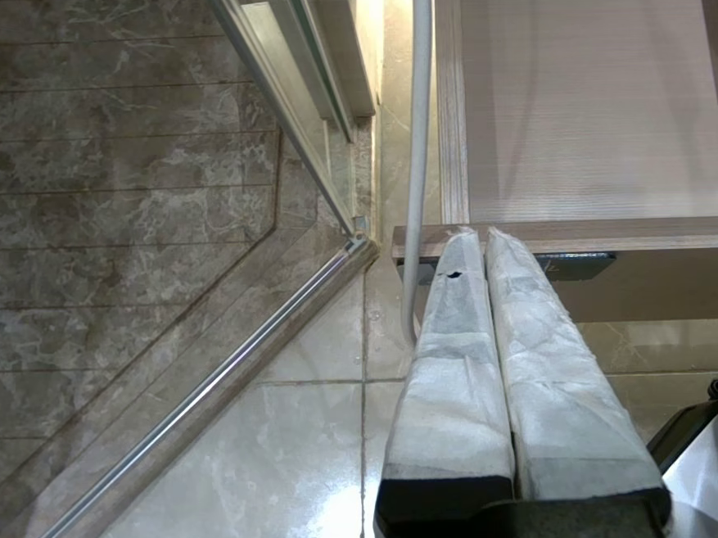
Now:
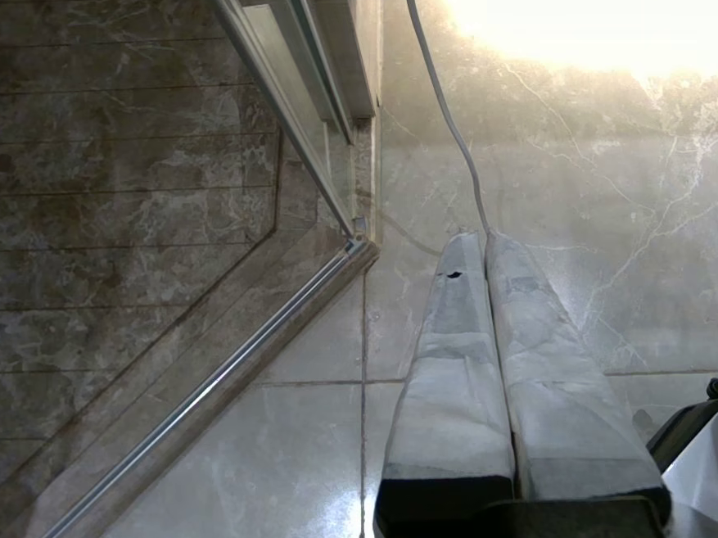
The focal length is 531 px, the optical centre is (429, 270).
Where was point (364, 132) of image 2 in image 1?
[365, 130]
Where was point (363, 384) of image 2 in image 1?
[363, 383]
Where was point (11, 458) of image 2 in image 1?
[11, 457]
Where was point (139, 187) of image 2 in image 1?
[138, 186]
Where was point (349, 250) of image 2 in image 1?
[349, 249]
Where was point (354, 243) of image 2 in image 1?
[355, 242]
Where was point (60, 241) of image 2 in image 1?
[59, 239]
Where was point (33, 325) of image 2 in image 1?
[33, 324]
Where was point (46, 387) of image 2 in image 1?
[45, 386]
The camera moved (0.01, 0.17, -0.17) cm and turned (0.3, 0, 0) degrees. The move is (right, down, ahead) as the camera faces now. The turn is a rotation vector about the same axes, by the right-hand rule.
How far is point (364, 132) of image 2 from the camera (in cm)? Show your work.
Same point in image 1: (365, 130)
Lens distortion: small
Without the rotation = (365, 130) rotated by (-0.3, 0, 0) degrees = (365, 133)
Shift in x = 365 - 364 = 1 px, too small to triangulate
Depth: about 67.1 cm
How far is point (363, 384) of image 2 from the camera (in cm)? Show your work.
Same point in image 1: (363, 383)
Lens distortion: small
Without the rotation = (363, 383) rotated by (-0.3, 0, 0) degrees = (363, 386)
Shift in y = 386 - 384 = 2 px, too small to triangulate
Depth: about 62.5 cm
